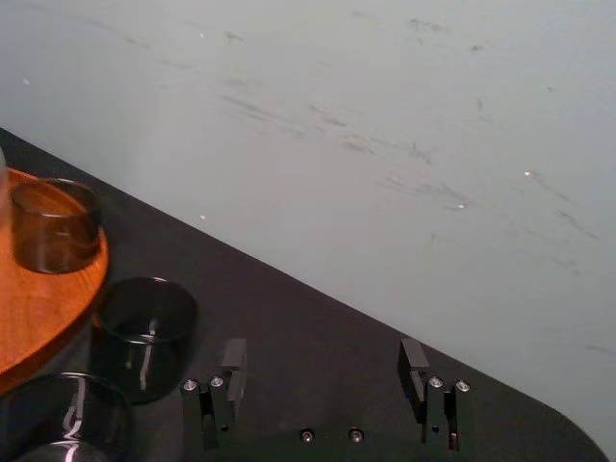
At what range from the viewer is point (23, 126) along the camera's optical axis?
51.1 centimetres

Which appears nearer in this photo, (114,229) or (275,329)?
(275,329)

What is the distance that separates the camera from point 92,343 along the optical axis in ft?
0.798

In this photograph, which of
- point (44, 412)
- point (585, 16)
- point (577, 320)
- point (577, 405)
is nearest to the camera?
point (44, 412)

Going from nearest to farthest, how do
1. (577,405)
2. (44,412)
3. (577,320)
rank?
(44,412)
(577,320)
(577,405)

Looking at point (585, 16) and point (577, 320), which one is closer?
point (585, 16)

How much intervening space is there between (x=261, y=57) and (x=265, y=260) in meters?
0.225

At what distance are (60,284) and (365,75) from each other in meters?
0.326

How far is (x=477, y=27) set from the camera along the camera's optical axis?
31.7cm

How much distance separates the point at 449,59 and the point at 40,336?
39.2 cm

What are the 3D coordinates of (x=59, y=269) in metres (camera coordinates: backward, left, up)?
(-0.316, 0.211, -0.027)

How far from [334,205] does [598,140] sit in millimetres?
242

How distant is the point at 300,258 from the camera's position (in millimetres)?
445

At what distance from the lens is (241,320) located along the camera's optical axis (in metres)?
0.351

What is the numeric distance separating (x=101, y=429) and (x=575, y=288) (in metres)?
0.409

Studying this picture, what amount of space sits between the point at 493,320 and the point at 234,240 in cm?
30.6

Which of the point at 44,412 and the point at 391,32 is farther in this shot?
the point at 391,32

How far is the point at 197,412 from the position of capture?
0.467ft

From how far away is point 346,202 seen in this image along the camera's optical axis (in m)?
0.405

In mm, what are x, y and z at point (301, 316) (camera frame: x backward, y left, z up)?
(-388, 9, -81)

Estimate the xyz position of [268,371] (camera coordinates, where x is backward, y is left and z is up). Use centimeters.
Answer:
(-31.0, 3.5, -11.0)

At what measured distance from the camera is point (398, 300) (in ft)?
1.393

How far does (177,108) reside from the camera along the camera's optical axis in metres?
0.430
